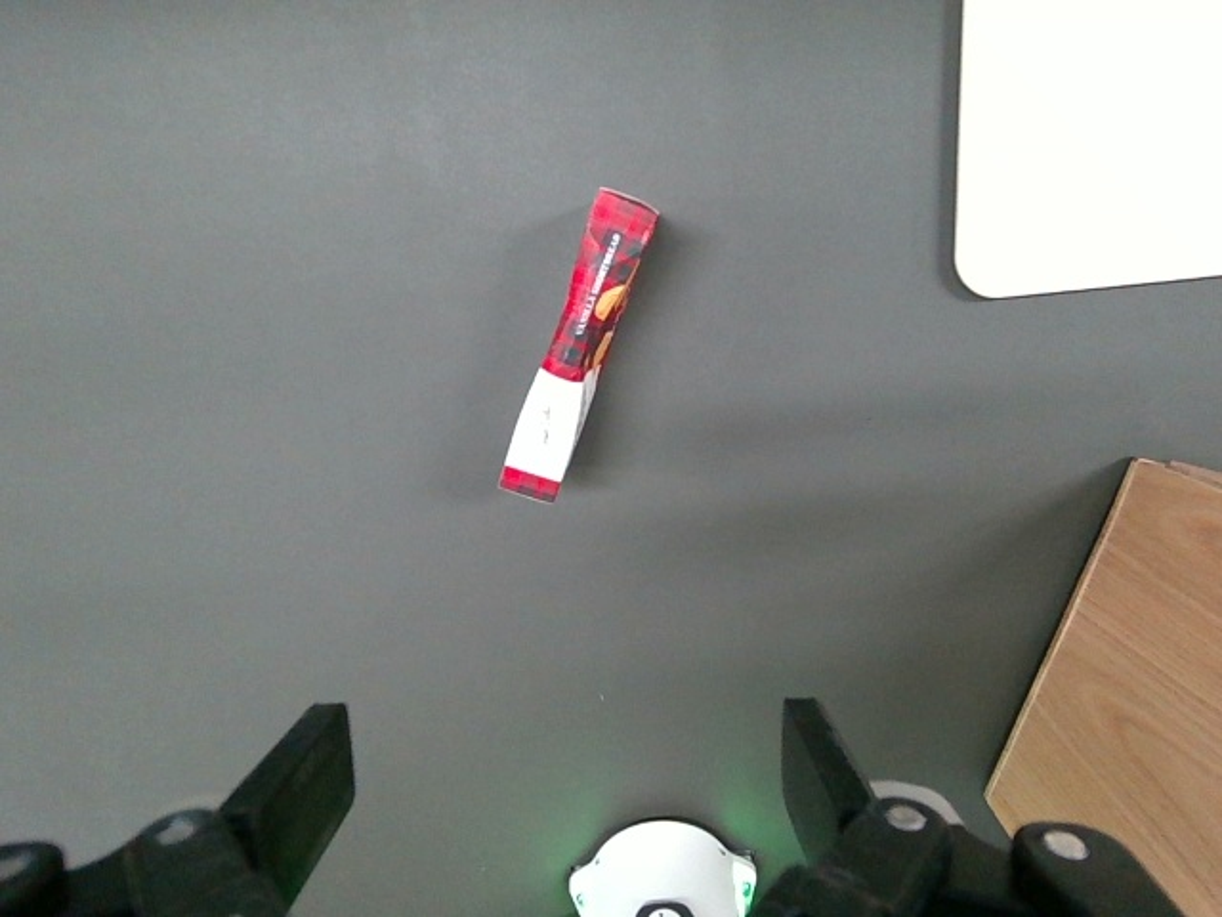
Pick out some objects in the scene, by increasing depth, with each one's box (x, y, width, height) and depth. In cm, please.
red snack stick packet: [500, 189, 159, 313], 46.8 cm
white rectangular board: [955, 0, 267, 298], 53.6 cm

